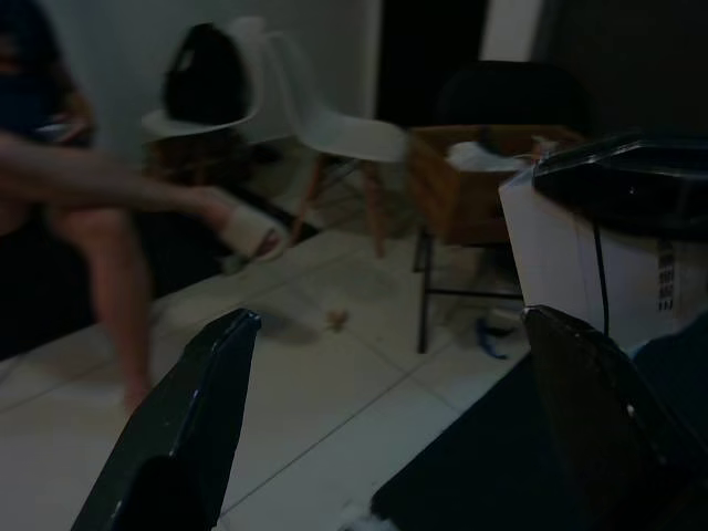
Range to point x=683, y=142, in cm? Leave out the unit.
13.3

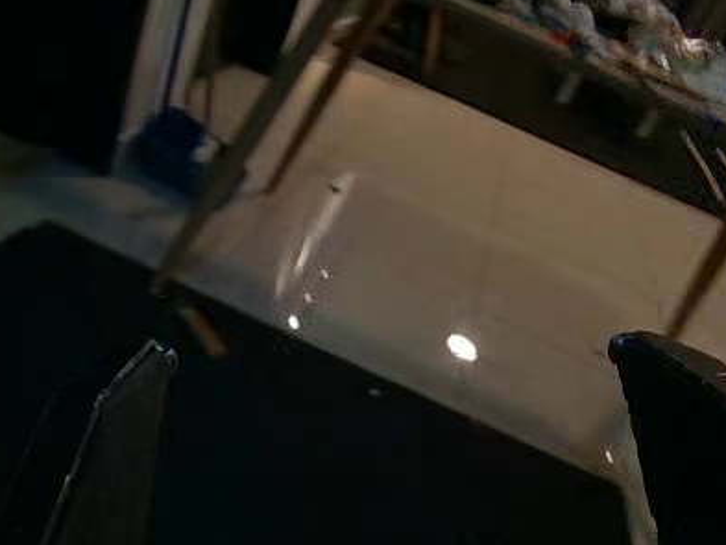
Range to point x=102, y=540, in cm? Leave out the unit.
7.8

